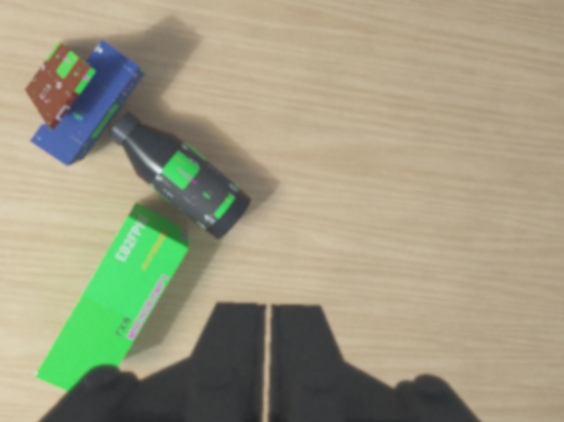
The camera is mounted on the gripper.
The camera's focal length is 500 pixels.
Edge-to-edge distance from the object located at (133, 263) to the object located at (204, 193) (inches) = 0.6
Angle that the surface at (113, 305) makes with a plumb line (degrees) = 90
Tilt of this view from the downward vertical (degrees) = 15
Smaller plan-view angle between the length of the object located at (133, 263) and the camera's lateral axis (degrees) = 58
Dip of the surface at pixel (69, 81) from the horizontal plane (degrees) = 61
